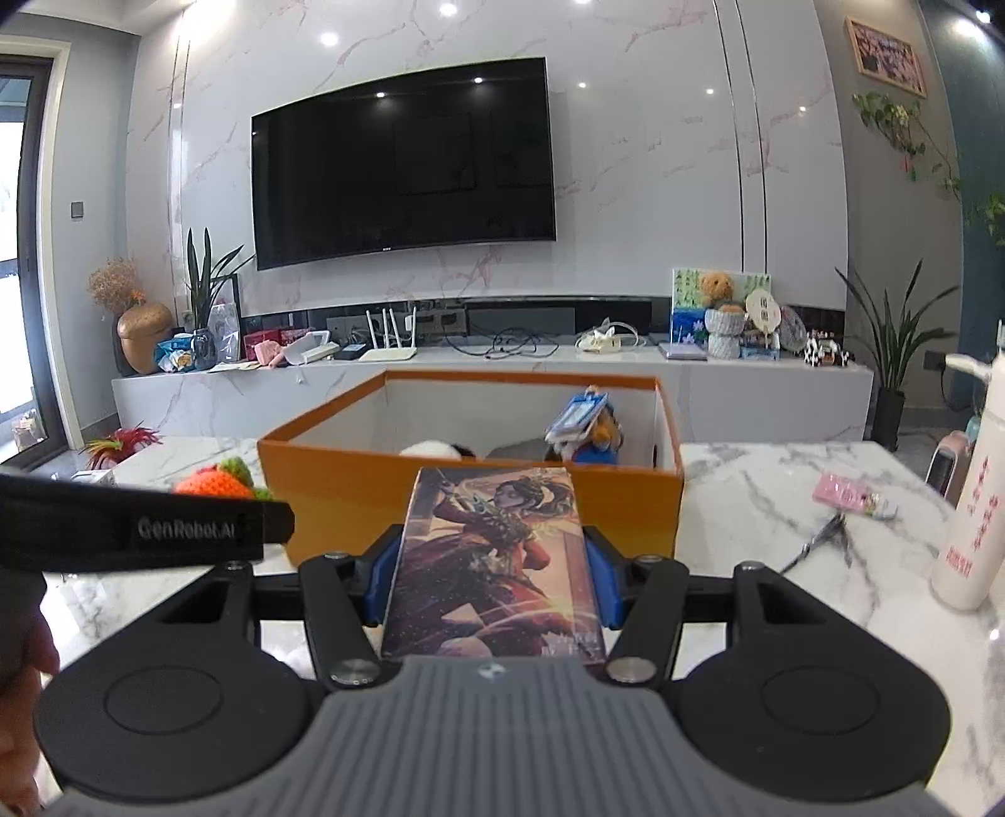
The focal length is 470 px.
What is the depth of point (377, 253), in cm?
170.7
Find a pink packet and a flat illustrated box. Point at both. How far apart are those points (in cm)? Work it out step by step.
Pink packet: pixel (847, 494), depth: about 40.0 cm
Flat illustrated box: pixel (495, 559), depth: about 12.1 cm
Offset in the image plane: about 38.4 cm
Depth offset = 40.0 - 12.1 = 27.9 cm
Straight-line distance = sqrt(offset in the image plane^2 + depth offset^2) = sqrt(38.4^2 + 27.9^2) = 47.5 cm
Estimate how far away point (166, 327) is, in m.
1.874
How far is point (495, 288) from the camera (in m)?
1.691
